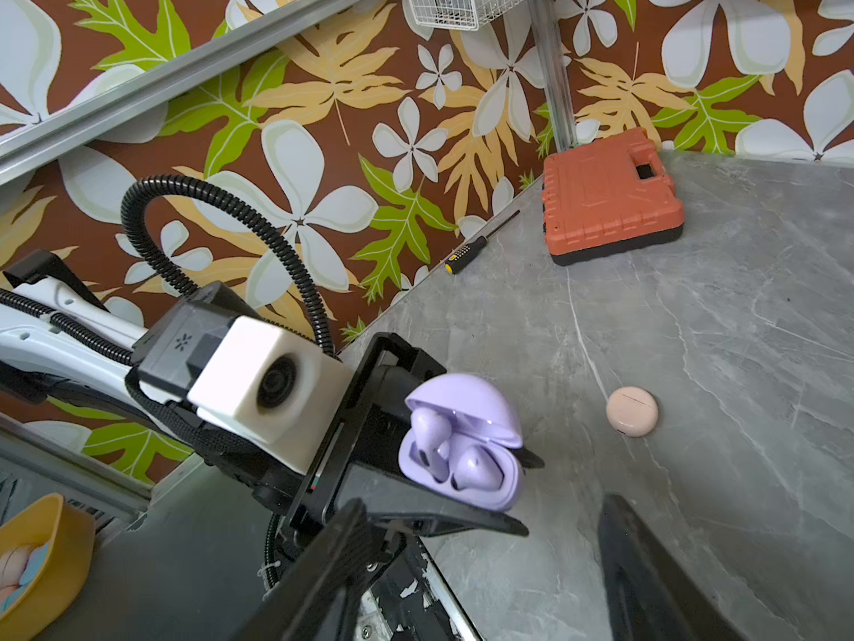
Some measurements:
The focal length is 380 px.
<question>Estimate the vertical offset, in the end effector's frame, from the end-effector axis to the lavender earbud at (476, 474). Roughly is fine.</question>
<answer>It's 2 centimeters down in the gripper's frame.</answer>
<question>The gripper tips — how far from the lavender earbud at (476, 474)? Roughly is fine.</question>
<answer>I estimate 4 centimeters.</answer>
